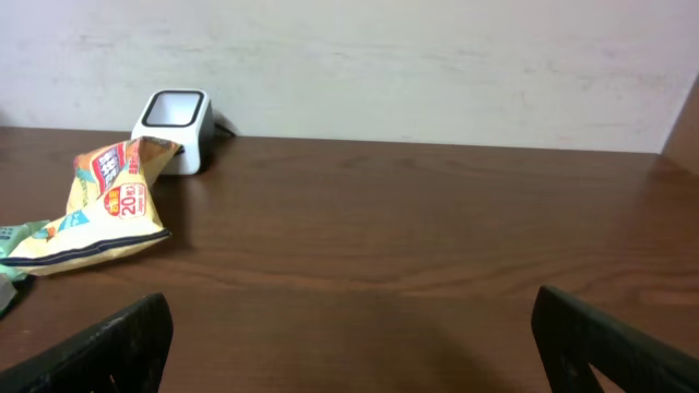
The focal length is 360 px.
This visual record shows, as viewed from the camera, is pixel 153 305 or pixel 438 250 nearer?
pixel 153 305

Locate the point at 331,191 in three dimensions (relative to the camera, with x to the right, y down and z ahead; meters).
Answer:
(-0.019, -0.004, 0.465)

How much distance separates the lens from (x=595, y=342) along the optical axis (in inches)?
2.83

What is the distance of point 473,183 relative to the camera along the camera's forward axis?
49.4 cm

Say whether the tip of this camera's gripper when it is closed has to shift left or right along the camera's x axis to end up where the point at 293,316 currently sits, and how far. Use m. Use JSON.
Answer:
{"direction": "left", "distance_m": 0.044}

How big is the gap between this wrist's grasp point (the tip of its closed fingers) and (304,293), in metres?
0.229

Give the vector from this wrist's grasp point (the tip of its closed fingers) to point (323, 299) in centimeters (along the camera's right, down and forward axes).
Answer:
(-1.9, 5.7, 21.5)

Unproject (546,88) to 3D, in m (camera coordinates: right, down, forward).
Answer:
(0.321, -0.170, 0.564)

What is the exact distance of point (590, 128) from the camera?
595mm

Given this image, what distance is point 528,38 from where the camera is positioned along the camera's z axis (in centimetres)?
52.8

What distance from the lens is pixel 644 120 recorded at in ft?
1.928

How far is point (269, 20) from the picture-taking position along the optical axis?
0.521 meters

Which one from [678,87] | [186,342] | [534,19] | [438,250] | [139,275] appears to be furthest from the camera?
[678,87]

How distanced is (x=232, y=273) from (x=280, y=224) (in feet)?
0.281

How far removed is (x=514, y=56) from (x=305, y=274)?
462 millimetres

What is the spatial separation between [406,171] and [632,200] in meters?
0.303

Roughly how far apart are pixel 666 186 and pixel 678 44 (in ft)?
0.715

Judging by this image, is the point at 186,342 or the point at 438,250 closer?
the point at 186,342

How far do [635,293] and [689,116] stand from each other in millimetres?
433

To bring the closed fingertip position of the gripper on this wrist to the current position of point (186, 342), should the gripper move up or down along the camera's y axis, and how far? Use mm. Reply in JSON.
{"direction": "down", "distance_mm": 78}

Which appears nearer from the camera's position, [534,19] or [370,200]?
[370,200]

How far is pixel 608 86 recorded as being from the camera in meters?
0.561

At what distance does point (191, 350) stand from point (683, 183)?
0.672m

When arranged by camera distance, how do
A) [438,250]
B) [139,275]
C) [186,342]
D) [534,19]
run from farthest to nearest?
1. [534,19]
2. [438,250]
3. [139,275]
4. [186,342]

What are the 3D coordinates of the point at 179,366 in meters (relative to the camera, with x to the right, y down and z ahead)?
(-0.119, 0.123, 0.252)

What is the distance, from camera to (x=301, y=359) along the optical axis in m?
0.260

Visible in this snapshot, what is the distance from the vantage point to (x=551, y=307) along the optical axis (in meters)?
0.087
